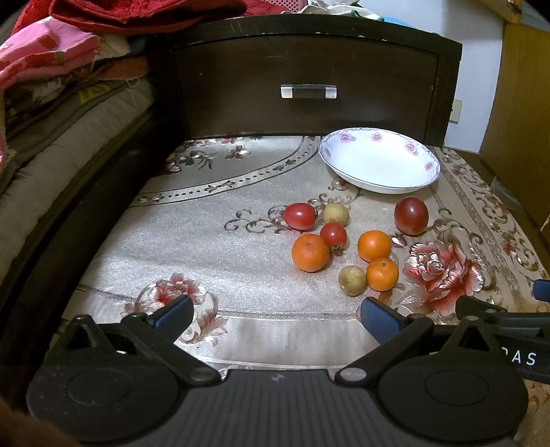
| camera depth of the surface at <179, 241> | 11 in |
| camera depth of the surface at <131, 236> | 11 in |
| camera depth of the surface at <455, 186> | 13 in |
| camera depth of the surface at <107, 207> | 11 in |
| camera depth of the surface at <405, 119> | 15 in |
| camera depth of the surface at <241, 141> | 17 in |
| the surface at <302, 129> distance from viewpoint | 17 in |
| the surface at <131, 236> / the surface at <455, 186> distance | 18 in |
